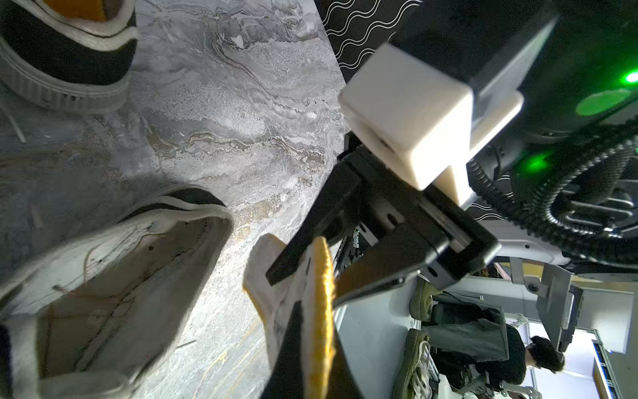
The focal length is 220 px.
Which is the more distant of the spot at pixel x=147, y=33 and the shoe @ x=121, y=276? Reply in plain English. Looks like the spot at pixel x=147, y=33.
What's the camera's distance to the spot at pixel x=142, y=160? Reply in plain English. The spot at pixel x=142, y=160 sits about 221 millimetres away.
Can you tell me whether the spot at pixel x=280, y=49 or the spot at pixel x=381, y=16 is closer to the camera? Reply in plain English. The spot at pixel x=280, y=49 is in front.
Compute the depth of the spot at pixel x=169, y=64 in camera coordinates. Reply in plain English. Depth: 251 millimetres.
